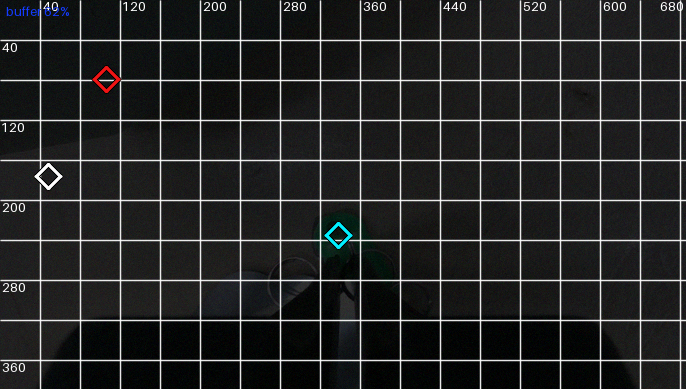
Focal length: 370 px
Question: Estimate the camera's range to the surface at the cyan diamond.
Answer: 15.4 centimeters

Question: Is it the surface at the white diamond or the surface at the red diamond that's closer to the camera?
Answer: the surface at the red diamond

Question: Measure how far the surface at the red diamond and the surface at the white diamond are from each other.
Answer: 13.4 centimeters

